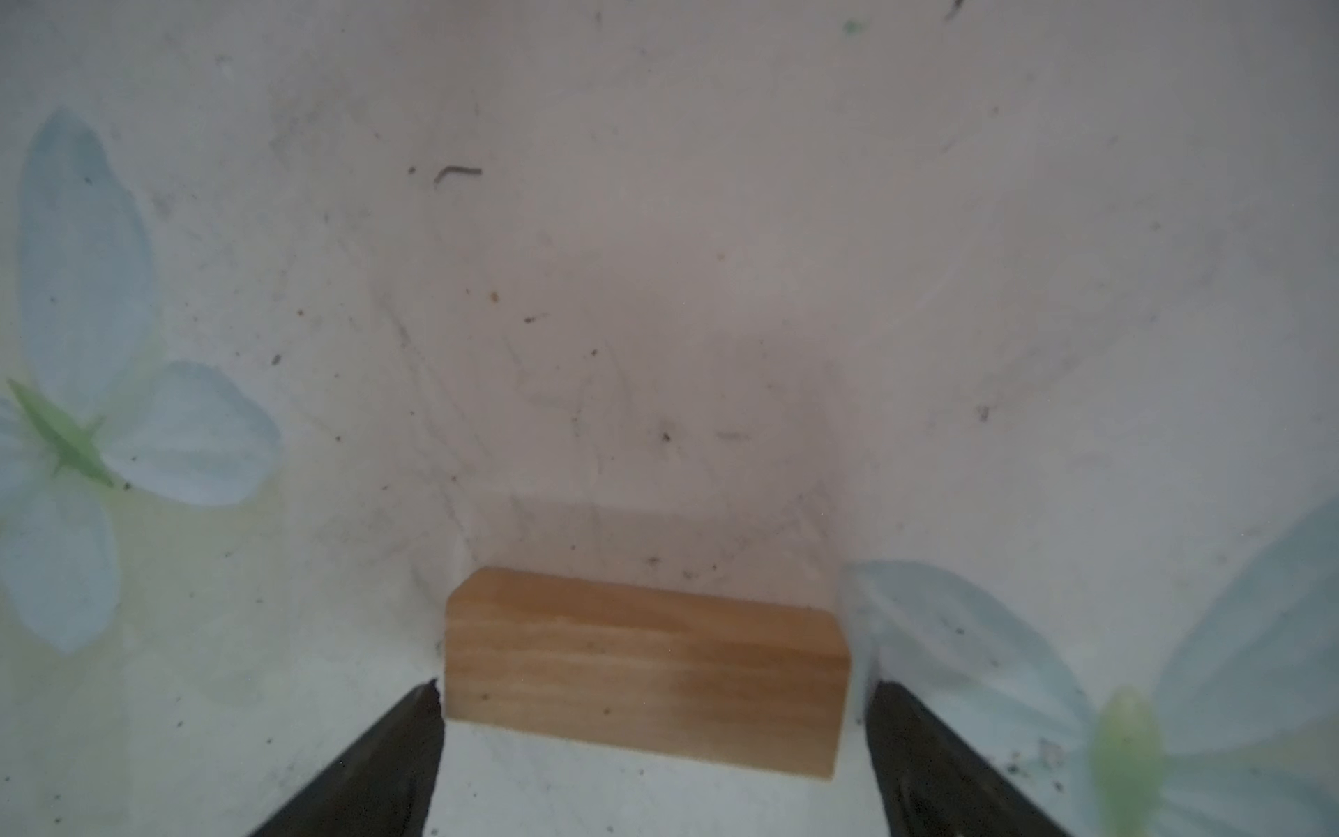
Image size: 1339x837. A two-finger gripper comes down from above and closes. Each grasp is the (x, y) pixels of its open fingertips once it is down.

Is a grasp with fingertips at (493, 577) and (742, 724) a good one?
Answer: No

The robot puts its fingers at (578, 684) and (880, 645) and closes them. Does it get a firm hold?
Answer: No

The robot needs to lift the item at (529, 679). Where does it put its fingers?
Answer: [[633, 765], [651, 536]]

